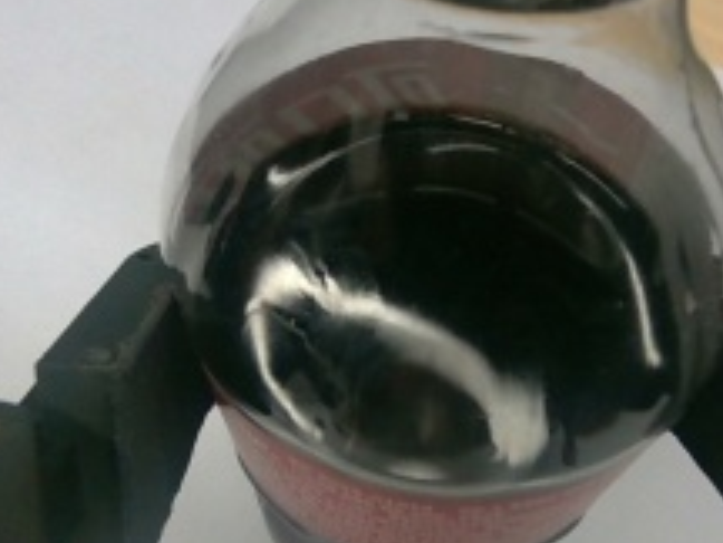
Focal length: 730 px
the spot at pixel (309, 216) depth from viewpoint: 67 mm
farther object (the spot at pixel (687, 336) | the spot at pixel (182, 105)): the spot at pixel (182, 105)
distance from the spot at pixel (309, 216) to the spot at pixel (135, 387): 25 mm
